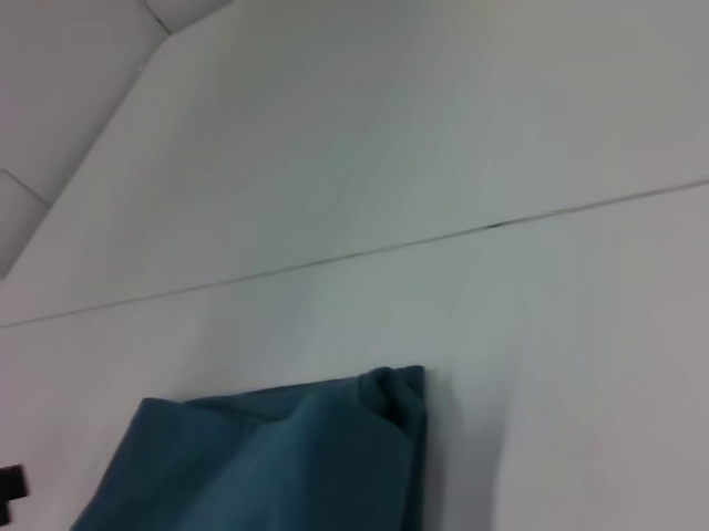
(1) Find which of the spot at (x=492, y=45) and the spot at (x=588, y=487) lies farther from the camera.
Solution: The spot at (x=492, y=45)
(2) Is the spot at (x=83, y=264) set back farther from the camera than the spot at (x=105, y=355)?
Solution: Yes
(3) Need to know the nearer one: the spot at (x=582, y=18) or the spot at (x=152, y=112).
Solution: The spot at (x=582, y=18)
